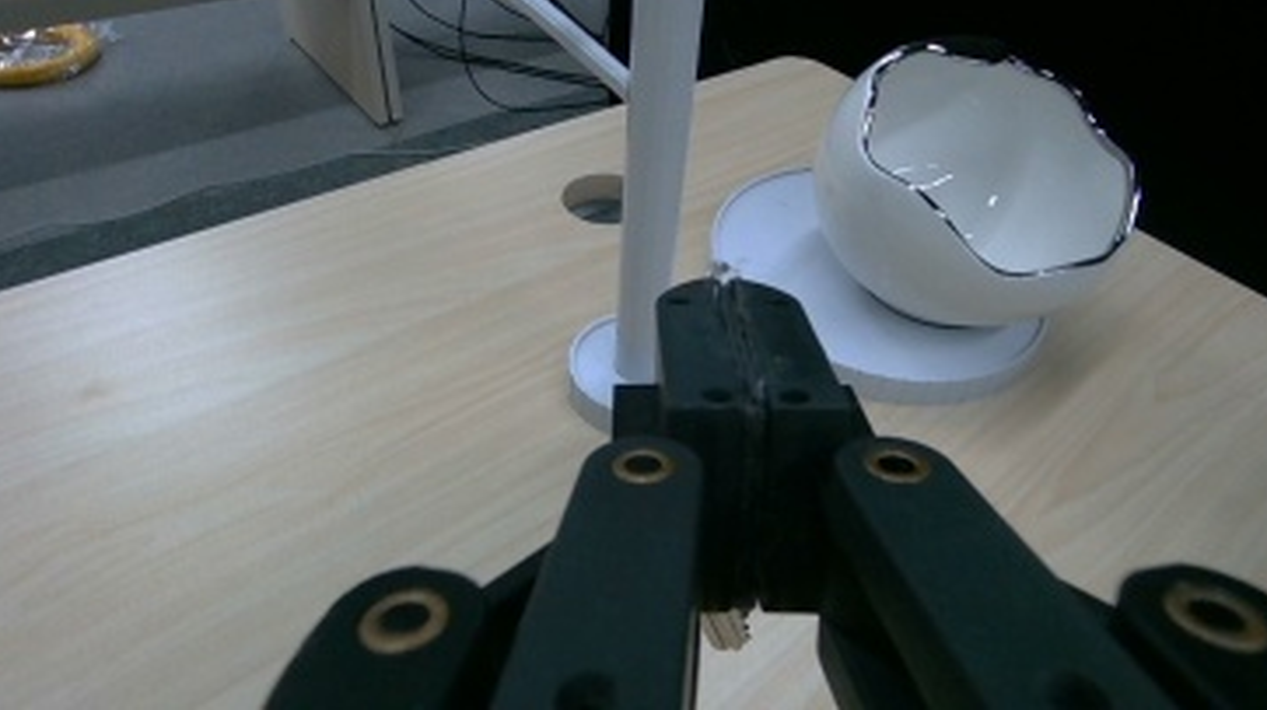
**Question:** What's the bowl at column 974, row 176's width (cm)? Just the number.
**Answer:** 12.3

**Question:** What's the depth of the bowl at column 974, row 176 in this frame (cm)? Just the number.
**Answer:** 36.4

